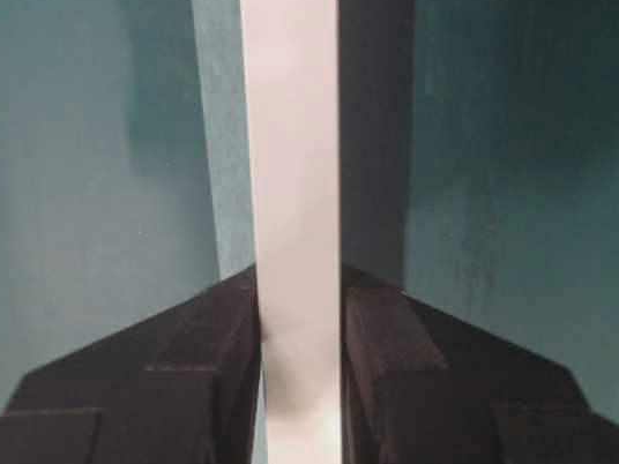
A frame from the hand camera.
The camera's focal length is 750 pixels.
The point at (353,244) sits 7 in from the camera.
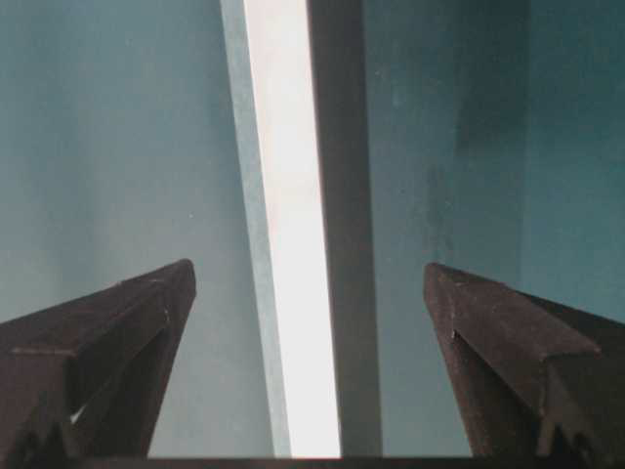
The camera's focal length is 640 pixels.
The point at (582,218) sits 8 in from the camera.
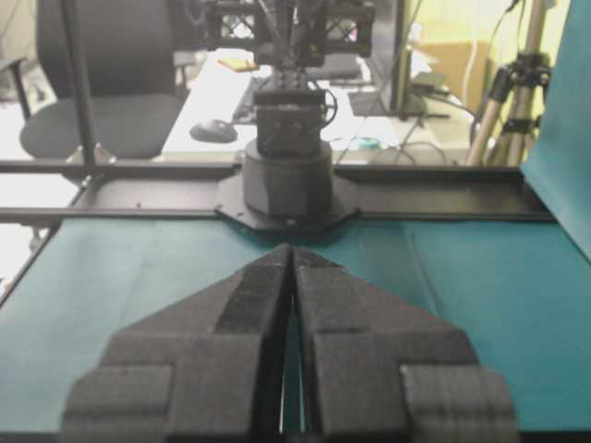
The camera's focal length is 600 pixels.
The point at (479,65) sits 83 in from the camera.
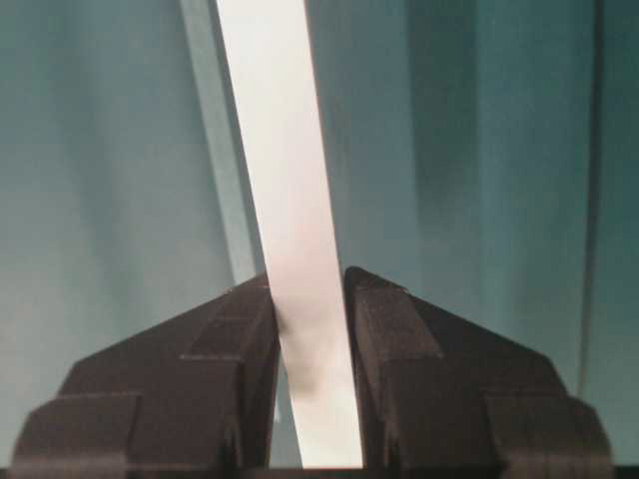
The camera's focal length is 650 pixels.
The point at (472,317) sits 14 in from the camera.
